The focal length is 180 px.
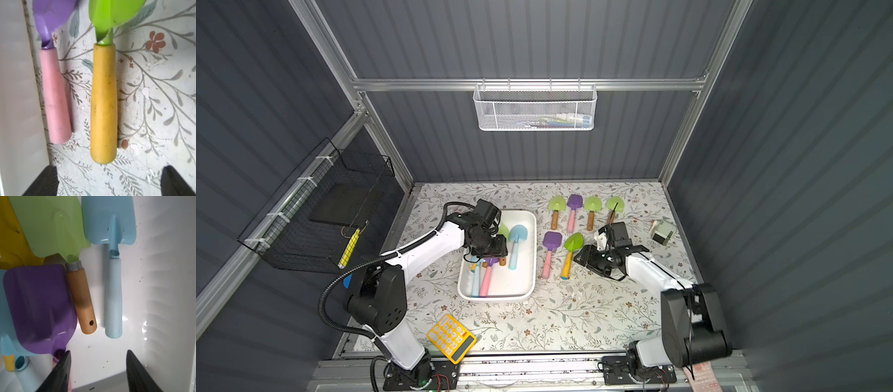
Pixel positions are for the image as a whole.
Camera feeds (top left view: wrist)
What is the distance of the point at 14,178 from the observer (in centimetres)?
22.6

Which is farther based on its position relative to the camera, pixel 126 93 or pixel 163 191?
pixel 126 93

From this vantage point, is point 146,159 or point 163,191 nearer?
point 163,191

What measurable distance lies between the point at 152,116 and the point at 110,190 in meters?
0.102

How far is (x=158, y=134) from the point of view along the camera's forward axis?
0.496ft

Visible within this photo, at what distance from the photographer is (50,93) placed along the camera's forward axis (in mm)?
195

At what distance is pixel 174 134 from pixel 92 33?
0.111 metres

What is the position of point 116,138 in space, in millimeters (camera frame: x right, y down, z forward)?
(17, 33, 166)

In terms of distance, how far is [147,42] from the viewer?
0.136m

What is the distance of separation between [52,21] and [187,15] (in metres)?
0.117

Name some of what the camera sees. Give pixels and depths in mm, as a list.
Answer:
- green shovel (104, 96): 145 mm

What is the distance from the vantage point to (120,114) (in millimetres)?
173

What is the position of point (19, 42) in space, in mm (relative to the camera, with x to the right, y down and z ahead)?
(-96, -64, 225)

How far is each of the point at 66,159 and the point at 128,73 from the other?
0.152 m

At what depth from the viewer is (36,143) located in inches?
9.89

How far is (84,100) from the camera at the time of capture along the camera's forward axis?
0.203 metres

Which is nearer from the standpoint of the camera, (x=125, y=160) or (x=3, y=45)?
(x=125, y=160)

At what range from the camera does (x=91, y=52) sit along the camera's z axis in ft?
0.584
